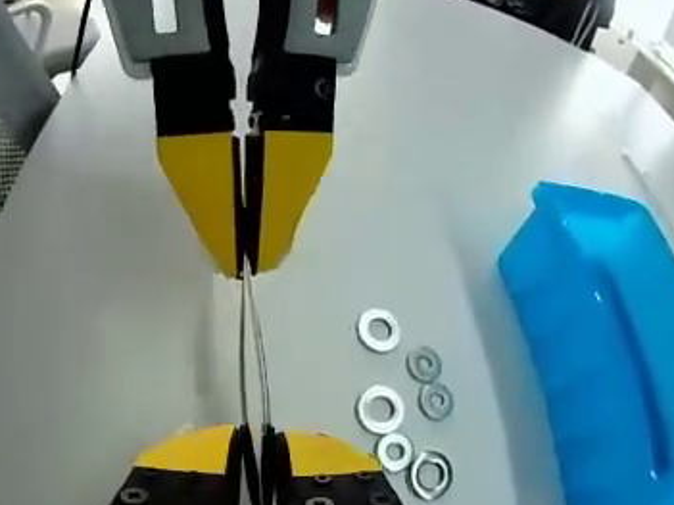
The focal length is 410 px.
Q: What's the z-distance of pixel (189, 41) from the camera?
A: 3.5 inches.
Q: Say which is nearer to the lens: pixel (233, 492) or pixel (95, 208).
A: Pixel (233, 492).
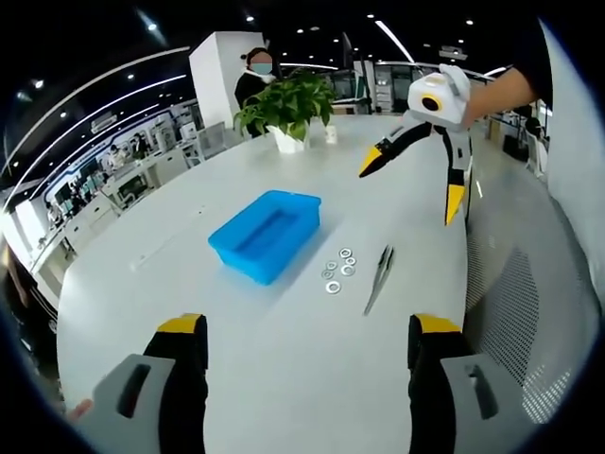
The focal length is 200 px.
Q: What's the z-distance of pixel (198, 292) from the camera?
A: 10.7 inches.
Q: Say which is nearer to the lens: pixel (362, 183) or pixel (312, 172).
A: Pixel (362, 183).
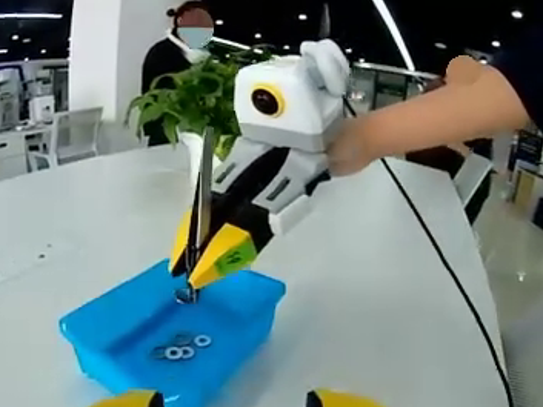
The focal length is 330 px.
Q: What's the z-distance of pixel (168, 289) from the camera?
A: 12.2 inches.
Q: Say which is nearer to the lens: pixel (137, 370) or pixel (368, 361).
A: Pixel (137, 370).
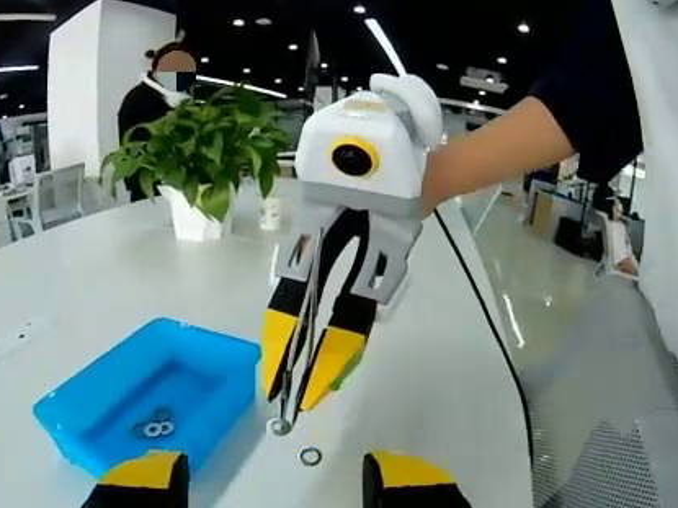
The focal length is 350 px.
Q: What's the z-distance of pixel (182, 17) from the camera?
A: 120.9 inches.
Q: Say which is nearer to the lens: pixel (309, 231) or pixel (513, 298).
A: Pixel (309, 231).
